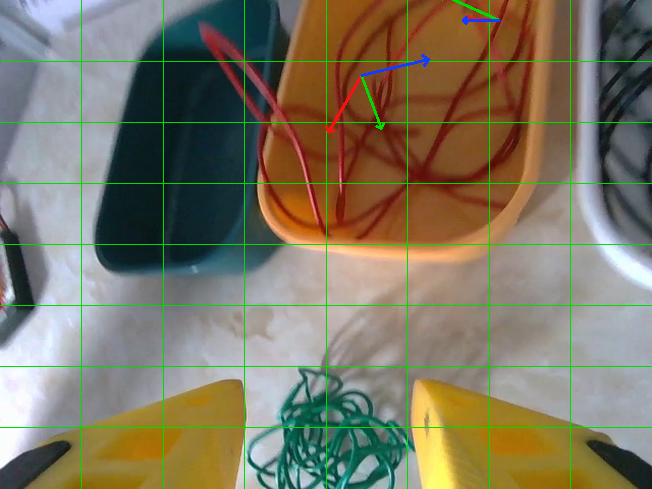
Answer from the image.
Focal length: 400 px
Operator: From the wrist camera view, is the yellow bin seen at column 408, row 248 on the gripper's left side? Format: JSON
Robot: {"estimate": false}
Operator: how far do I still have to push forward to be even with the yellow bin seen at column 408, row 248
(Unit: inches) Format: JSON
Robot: {"estimate_in": 4.8}
